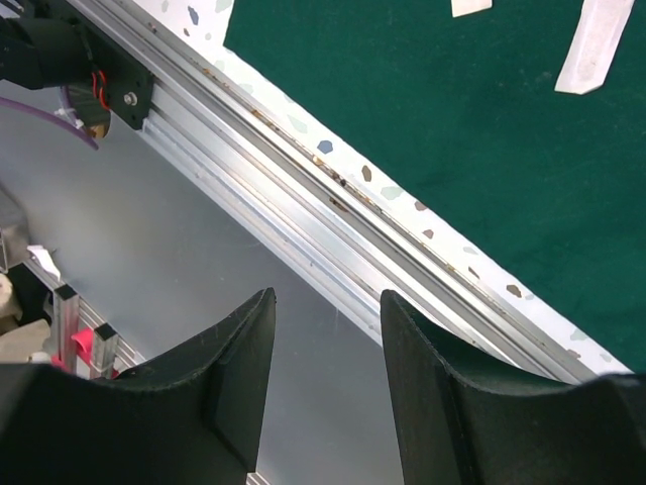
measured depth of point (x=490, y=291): 12 in
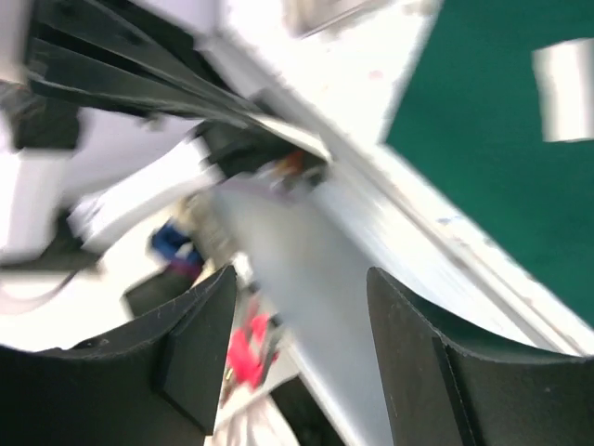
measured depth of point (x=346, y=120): 19 in
